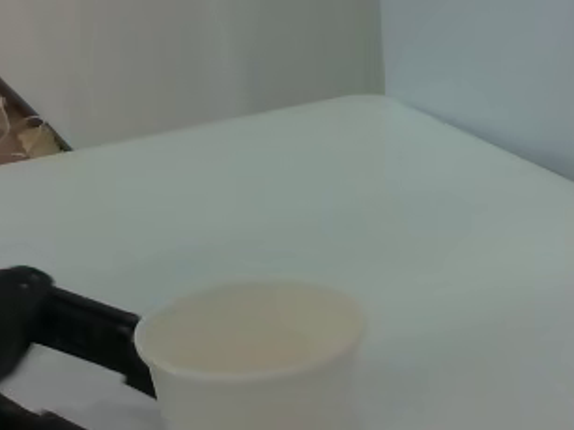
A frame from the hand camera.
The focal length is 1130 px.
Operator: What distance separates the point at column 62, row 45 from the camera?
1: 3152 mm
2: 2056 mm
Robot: 2: 2056 mm
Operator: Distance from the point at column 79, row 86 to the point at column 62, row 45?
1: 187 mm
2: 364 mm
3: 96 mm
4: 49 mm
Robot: 3: 96 mm
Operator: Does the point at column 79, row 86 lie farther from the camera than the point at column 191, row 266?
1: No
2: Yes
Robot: 2: Yes
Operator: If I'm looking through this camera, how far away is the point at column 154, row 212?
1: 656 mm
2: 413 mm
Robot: 1: 656 mm
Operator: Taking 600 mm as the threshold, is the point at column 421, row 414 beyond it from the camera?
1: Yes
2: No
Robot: 2: No
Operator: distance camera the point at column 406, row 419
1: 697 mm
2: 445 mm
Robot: 2: 445 mm
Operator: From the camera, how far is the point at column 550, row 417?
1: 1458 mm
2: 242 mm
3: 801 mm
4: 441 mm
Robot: 4: 441 mm
